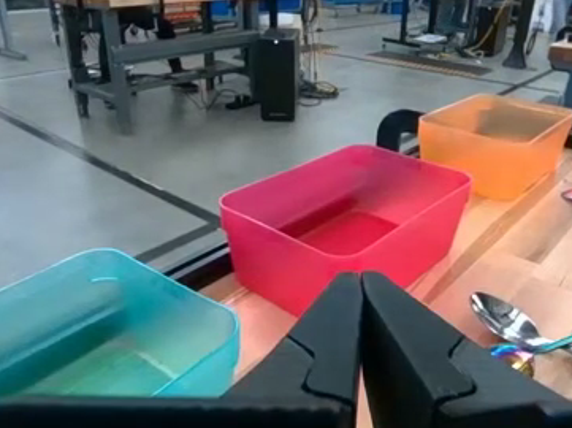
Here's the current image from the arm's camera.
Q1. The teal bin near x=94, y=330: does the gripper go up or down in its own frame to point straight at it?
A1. Move the gripper down.

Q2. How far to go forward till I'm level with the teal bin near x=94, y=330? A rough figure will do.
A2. About 17 centimeters.

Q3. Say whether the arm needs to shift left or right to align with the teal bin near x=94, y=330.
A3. Looks like left.

